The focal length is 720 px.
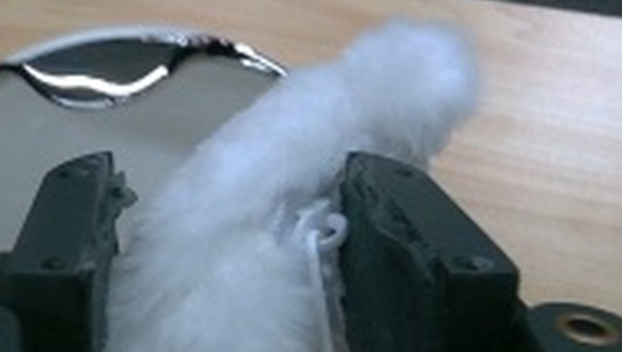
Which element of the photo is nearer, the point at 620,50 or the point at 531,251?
the point at 531,251

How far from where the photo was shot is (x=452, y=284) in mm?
76

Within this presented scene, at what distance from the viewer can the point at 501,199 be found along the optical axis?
30.4cm

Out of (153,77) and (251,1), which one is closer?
(153,77)

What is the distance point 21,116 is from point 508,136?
0.217 meters

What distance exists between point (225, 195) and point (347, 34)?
0.888ft

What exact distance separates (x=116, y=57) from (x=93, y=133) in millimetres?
20

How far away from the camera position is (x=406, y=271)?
3.26 inches

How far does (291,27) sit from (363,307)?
0.296 meters

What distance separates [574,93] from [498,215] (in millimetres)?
83

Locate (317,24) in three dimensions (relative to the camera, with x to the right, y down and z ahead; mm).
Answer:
(2, -78, 378)

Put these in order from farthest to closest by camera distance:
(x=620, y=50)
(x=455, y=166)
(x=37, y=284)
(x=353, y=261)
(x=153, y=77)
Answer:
(x=620, y=50), (x=455, y=166), (x=153, y=77), (x=353, y=261), (x=37, y=284)

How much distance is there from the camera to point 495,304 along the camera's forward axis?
0.254ft

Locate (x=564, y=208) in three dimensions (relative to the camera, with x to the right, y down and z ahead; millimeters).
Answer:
(96, 13, 302)

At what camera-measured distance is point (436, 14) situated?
383 millimetres

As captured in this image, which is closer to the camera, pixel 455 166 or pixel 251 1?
pixel 455 166

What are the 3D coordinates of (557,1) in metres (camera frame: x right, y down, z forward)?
(0.468, -0.340, 1.501)

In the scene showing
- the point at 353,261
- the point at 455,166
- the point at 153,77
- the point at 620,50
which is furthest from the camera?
the point at 620,50

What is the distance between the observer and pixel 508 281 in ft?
0.253

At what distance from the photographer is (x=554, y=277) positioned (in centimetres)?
28.1

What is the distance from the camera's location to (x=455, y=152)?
12.60 inches

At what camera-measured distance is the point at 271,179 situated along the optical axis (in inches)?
4.67

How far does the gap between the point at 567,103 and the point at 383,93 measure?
22.5cm
